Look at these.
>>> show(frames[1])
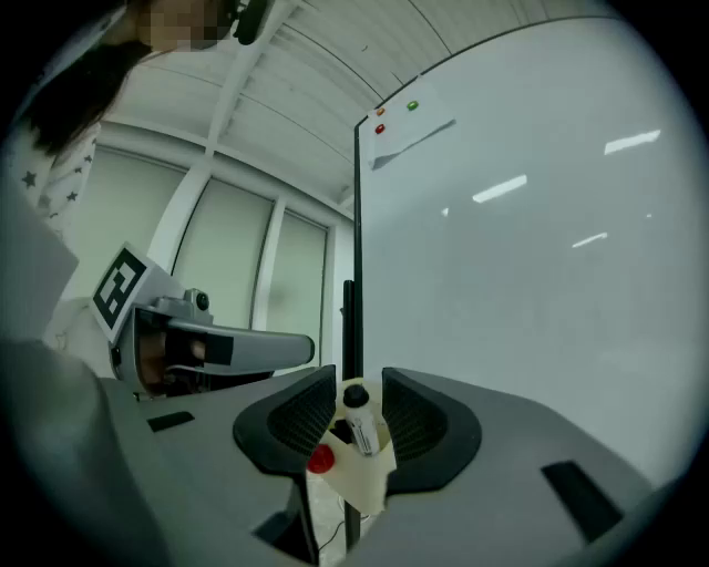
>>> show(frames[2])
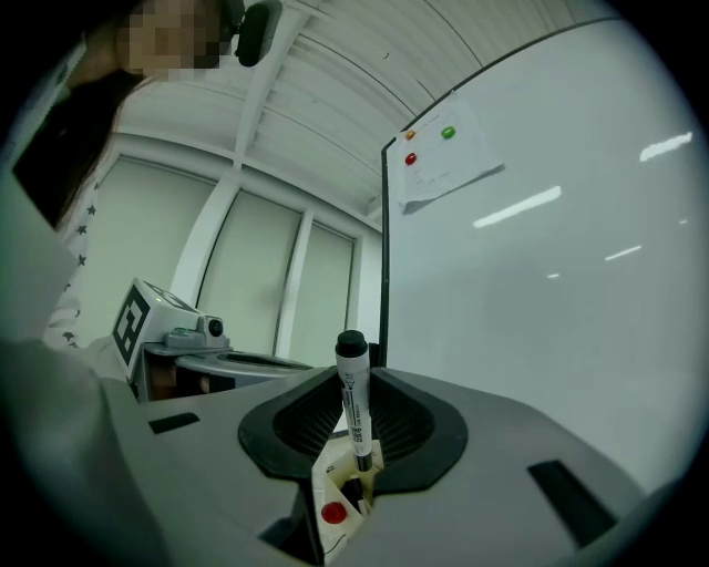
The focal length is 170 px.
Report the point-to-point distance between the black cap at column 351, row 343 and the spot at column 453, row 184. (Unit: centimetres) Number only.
28
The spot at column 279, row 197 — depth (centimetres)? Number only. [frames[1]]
163
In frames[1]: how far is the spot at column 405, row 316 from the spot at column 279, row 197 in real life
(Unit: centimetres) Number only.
194
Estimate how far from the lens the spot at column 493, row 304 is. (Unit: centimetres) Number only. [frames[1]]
14
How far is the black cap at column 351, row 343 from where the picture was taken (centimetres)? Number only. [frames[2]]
8
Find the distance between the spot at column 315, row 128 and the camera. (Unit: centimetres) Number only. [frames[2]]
119
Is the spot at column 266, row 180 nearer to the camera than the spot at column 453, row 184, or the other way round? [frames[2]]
spot at column 453, row 184
